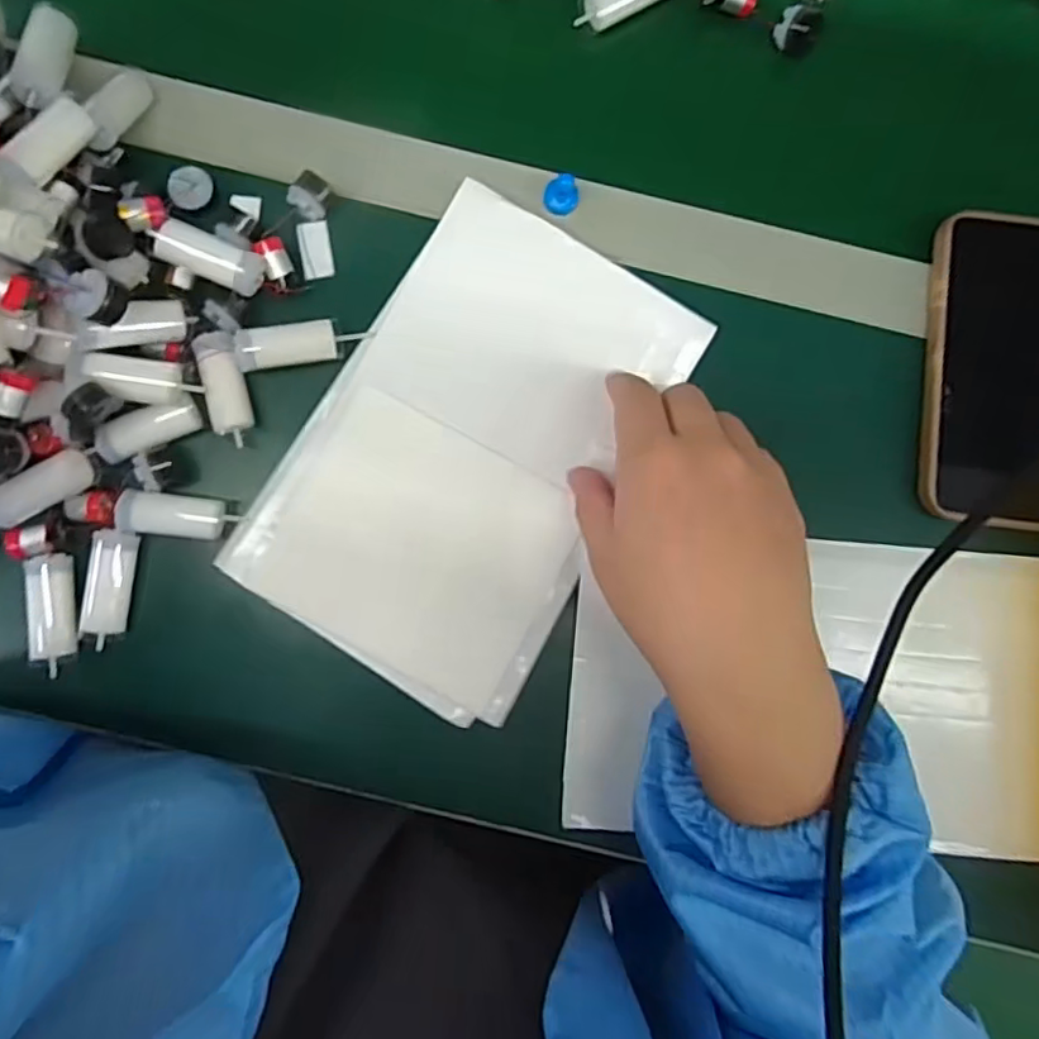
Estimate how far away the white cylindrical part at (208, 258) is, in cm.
35.8
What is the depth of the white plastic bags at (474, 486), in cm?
37.5
